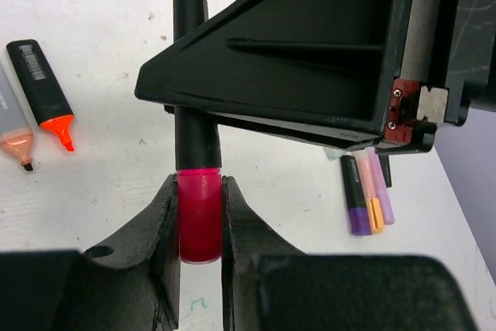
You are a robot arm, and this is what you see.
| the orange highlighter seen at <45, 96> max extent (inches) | 3.9 |
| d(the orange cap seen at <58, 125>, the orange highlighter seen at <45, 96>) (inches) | 1.0 |
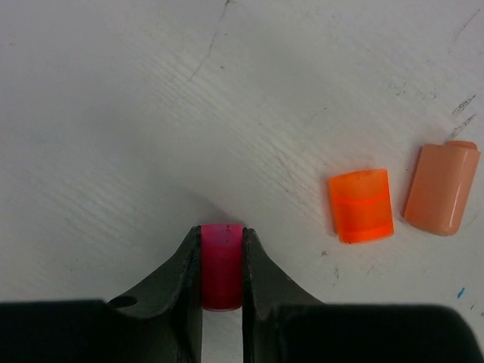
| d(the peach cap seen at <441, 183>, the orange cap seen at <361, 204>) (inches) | 1.4 |
